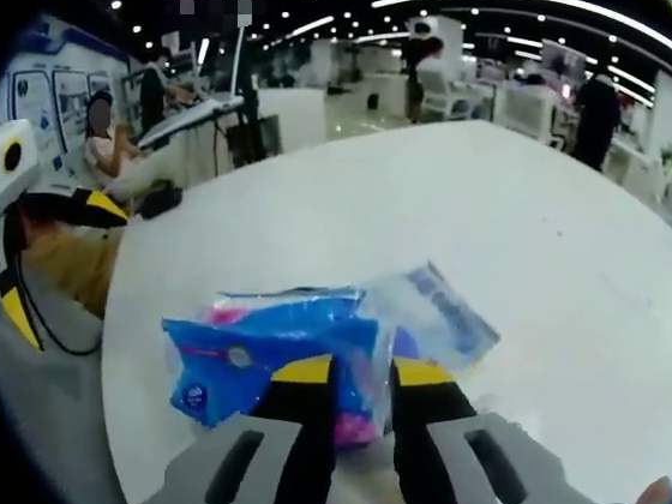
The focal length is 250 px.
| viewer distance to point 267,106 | 167cm. |
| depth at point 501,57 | 192cm. |
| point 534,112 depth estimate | 143cm. |
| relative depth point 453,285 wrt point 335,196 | -14cm. |
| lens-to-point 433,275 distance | 21cm. |
